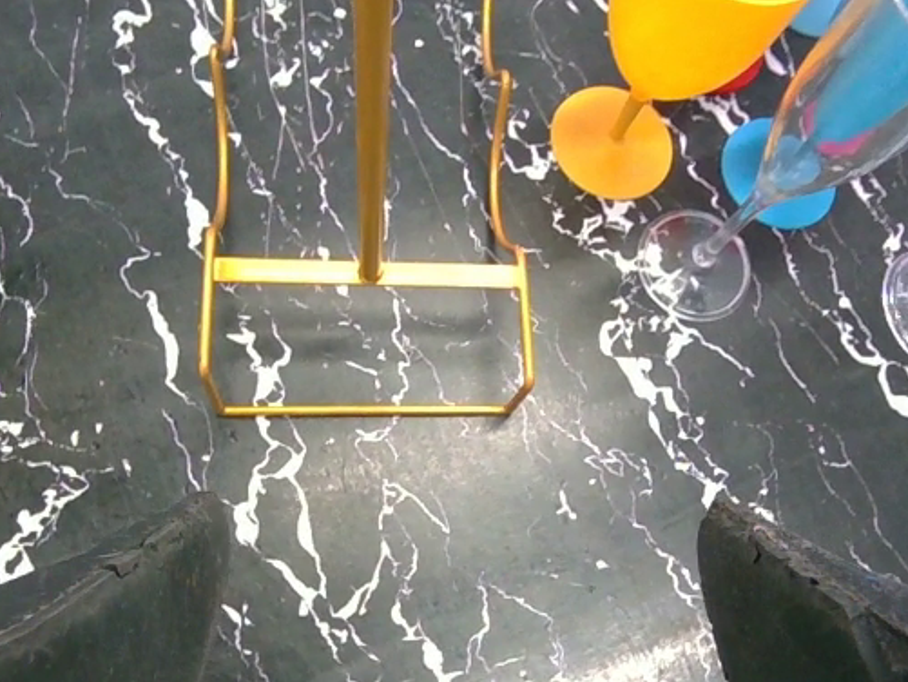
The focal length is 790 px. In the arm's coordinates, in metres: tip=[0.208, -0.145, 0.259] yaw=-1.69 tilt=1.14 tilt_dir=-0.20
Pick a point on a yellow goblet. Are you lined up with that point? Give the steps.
Yellow goblet: at (693, 24)
Where the gripper would land if lowered straight down: (383, 585)
Offset right in the image ~ 0.109 m
Offset up in the image ~ 0.214 m
Image right, in the arm's axes = (cos(yaw), sin(yaw)) = (cos(-1.69), sin(-1.69)) = (-0.119, -0.993)
Image up, in the arm's axes = (-sin(yaw), cos(yaw)) = (0.993, -0.119)
Move = offset right * image right + offset up * image up = 0.109 * (-0.119, -0.993) + 0.214 * (0.993, -0.119) = (0.200, -0.134) m
New position = tip + move = (0.208, -0.145) + (0.200, -0.134) = (0.408, -0.279) m
Distance to move = sqrt(0.200**2 + (-0.134)**2) = 0.241 m
Lined up (within 0.02 m)? 0.241 >= 0.02, so no
